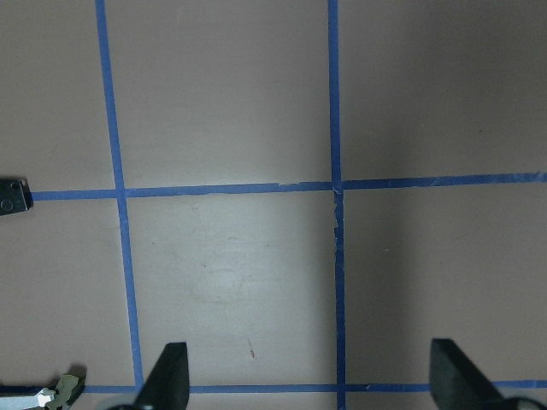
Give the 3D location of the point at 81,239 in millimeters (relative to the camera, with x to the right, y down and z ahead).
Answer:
(-222, 38, 452)

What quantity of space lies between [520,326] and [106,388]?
19.31 inches

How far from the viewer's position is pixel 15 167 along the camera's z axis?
0.443m

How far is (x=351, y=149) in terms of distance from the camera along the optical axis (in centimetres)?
42.2

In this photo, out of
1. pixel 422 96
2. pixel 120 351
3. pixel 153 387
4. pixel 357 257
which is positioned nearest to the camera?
pixel 153 387

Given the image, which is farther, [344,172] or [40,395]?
[40,395]

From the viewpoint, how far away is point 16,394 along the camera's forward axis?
1.523 feet

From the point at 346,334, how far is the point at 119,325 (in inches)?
10.48

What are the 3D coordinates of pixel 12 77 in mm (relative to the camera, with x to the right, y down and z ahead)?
(-285, -140, 427)

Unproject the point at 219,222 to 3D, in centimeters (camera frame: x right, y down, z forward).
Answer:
(-6.3, 1.8, 44.2)

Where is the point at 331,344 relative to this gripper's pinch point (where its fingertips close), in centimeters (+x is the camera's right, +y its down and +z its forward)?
(5.2, 10.2, 29.8)

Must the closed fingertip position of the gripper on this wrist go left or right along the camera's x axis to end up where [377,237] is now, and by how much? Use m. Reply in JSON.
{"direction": "right", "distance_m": 0.099}

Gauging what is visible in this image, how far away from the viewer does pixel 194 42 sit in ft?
1.353

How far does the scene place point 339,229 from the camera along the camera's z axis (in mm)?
437

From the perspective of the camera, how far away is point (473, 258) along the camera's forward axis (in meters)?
0.434

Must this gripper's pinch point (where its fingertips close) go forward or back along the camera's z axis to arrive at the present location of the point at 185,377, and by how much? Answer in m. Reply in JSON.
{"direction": "back", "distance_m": 0.019}

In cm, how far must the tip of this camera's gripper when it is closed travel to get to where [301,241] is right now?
28.2

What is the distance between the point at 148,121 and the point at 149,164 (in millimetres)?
46

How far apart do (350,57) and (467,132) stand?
0.145 meters

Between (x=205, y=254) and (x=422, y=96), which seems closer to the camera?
(x=422, y=96)

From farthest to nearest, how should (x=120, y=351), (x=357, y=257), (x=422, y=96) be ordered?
1. (x=120, y=351)
2. (x=357, y=257)
3. (x=422, y=96)

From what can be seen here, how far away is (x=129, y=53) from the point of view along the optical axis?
0.417 m

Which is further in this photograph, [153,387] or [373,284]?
[373,284]

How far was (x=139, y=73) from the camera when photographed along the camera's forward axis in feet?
1.378

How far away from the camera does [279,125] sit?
0.422 m

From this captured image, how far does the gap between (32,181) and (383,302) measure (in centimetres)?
41.7

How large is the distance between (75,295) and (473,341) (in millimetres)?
462
